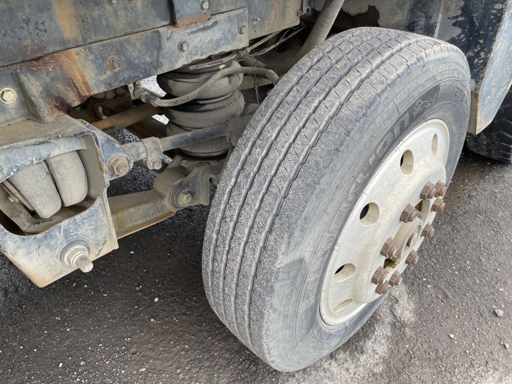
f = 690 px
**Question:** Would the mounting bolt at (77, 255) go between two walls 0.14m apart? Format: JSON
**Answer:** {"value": true}

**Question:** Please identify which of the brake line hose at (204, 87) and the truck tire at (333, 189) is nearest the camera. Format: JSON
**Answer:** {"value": "truck tire"}

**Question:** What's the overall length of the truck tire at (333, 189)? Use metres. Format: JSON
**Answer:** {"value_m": 0.87}

